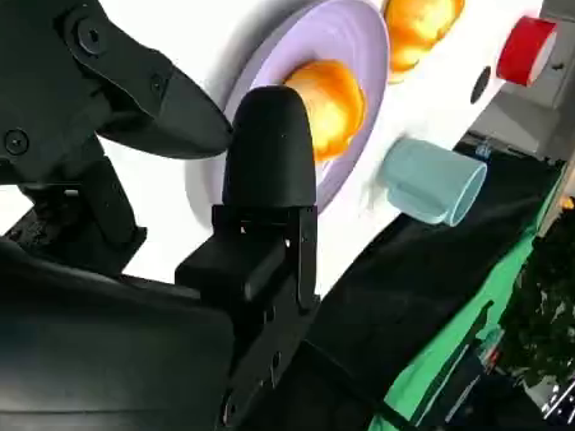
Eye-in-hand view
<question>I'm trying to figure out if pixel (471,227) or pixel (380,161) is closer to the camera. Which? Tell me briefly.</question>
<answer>Closer: pixel (380,161)</answer>
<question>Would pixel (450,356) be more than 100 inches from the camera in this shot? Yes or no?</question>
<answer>No</answer>
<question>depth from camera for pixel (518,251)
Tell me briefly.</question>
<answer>About 45.2 inches.</answer>
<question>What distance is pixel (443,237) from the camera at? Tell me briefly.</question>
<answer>Roughly 41.5 inches from the viewpoint.</answer>
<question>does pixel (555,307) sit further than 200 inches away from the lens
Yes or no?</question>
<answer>No</answer>
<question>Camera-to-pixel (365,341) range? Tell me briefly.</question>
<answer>It's about 36.8 inches away.</answer>
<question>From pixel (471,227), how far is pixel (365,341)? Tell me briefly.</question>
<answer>Best guess: 13.5 inches.</answer>
